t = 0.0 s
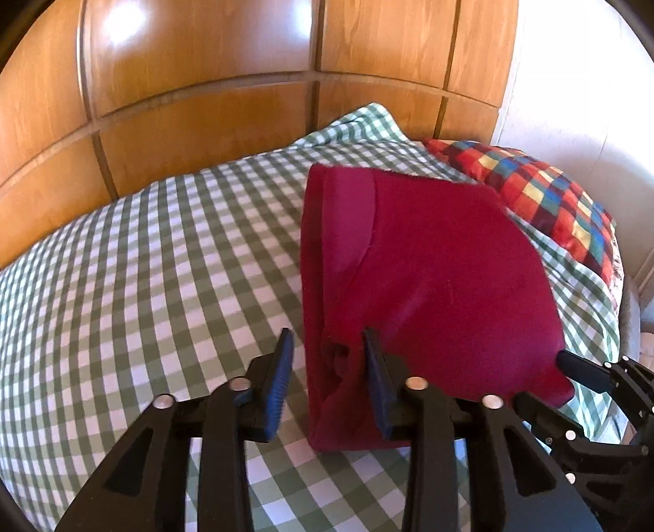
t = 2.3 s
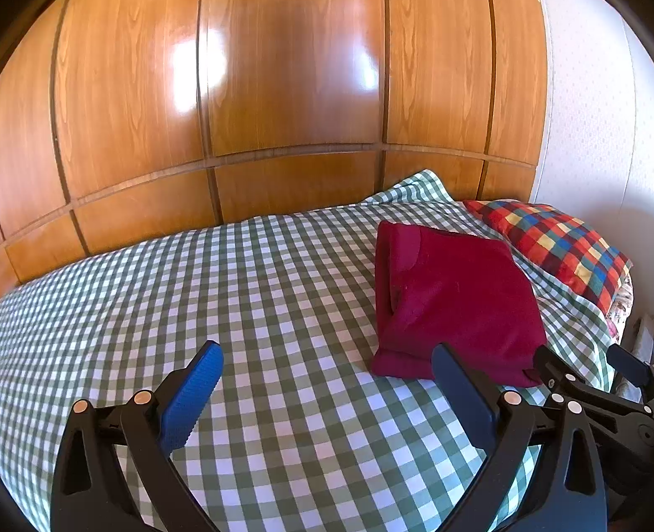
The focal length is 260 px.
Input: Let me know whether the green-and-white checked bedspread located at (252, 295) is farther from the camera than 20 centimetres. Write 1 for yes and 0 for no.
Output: 1
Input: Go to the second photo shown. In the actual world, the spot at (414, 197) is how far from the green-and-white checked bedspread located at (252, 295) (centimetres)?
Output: 51.8 centimetres
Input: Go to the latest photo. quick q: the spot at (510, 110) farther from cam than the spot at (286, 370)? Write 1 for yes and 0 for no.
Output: 1
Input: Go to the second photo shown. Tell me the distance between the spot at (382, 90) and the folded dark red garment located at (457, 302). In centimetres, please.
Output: 52.7 centimetres
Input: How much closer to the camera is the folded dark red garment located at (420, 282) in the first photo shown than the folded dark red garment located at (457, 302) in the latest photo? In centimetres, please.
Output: 9.5 centimetres
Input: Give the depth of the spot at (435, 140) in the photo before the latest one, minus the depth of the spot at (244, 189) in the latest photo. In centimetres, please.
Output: -8.9 centimetres
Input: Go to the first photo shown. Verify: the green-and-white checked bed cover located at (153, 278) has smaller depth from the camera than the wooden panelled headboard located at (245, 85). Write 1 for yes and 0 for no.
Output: 1
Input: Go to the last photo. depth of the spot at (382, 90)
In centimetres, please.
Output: 50.0 centimetres
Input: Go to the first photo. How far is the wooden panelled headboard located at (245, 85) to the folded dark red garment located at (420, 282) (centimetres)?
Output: 43.2 centimetres
